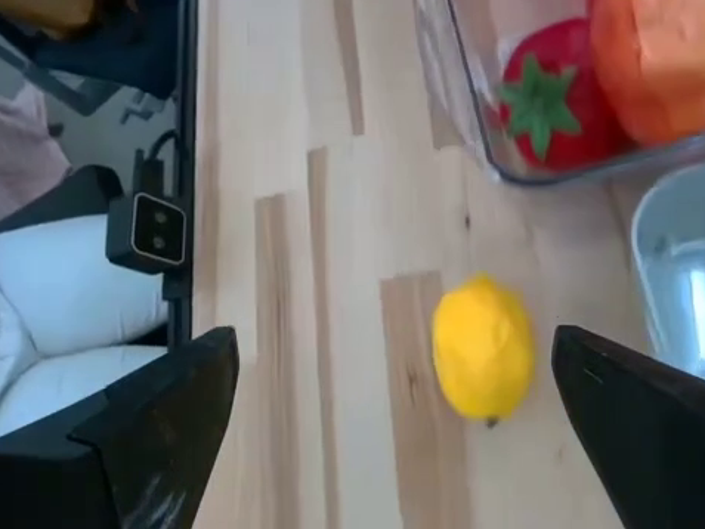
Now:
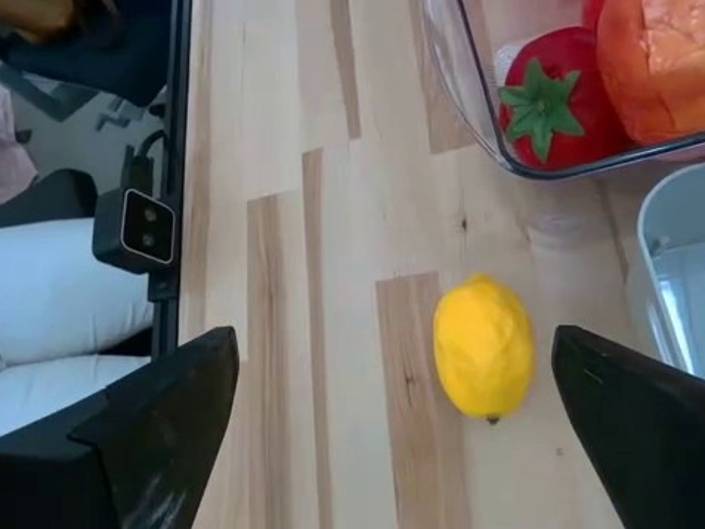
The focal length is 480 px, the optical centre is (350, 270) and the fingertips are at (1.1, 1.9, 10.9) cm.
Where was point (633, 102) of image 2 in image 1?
[627, 101]
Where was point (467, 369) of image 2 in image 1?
[466, 372]
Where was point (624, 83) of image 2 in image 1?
[617, 82]
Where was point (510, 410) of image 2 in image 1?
[509, 411]
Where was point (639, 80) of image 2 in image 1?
[631, 80]
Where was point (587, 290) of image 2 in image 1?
[592, 287]
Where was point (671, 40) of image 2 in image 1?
[663, 38]
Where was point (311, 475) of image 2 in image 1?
[318, 472]
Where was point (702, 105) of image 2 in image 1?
[698, 105]
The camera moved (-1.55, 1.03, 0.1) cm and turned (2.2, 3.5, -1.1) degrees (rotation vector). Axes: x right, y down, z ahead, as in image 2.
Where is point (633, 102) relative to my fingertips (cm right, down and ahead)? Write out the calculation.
Match in image 1: (627, 101)
Lens distortion: small
Corrected for the turn = (627, 101) rotated by (-2.2, -3.5, 1.1) degrees = (589, 131)
Parallax in x = 589 − 633 = -44 px
Pixels from centre = 589 − 350 = 239 px
Depth = (focal length × move right − pixels from centre × move ahead) / parallax = (480 × (-1.55) − 239 × 0.1) / (-44) = (-744 − 23.9) / (-44) = -767.9 / (-44) = 17.5 cm
Right of the camera = (x − centre x) × depth / focal length = (633 − 350) × 17.5 / 480 = 10.3 cm
Down from the camera = (y − centre y) × depth / focal length = (102 − 270) × 17.5 / 480 = -6.1 cm
Offset = (right, down, depth) − fingertips = (10.3, -6.1, 17.5) − (1.1, 1.9, 10.9) = (9.2, -8.0, 6.6) cm
Is that point where the fingertips would close? no
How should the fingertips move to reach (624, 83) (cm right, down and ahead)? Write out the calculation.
Match in image 1: (617, 82)
Lens distortion: small
Corrected for the turn = (617, 82) rotated by (-2.2, -3.5, 1.1) degrees = (580, 113)
Parallax in x = 580 − 624 = -44 px
Pixels from centre = 580 − 350 = 230 px
Depth = (focal length × move right − pixels from centre × move ahead) / parallax = (480 × (-1.55) − 230 × 0.1) / (-44) = (-744 − 23) / (-44) = -767 / (-44) = 17.4 cm
Right of the camera = (x − centre x) × depth / focal length = (624 − 350) × 17.4 / 480 = 9.9 cm
Down from the camera = (y − centre y) × depth / focal length = (83 − 270) × 17.4 / 480 = -6.8 cm
Offset = (right, down, depth) − fingertips = (9.9, -6.8, 17.4) − (1.1, 1.9, 10.9) = (8.8, -8.7, 6.5) cm
Is that point where the fingertips would close? no
